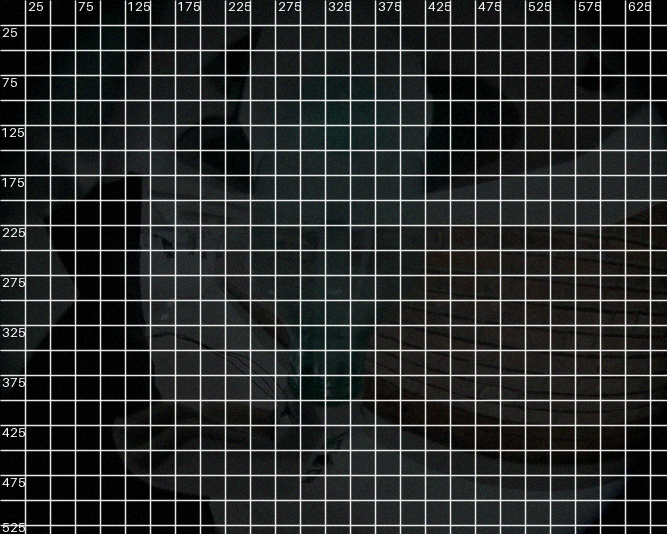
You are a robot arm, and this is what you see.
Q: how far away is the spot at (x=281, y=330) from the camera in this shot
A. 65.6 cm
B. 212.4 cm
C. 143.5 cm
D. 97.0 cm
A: D.
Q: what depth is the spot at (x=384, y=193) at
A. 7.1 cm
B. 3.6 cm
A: A.
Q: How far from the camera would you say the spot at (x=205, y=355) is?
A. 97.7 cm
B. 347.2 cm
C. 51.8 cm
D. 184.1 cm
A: D.
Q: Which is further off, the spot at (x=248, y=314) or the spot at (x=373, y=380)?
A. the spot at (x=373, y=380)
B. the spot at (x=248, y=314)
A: B.
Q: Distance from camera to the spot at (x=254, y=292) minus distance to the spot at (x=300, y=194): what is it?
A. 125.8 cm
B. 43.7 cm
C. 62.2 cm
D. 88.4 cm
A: A.
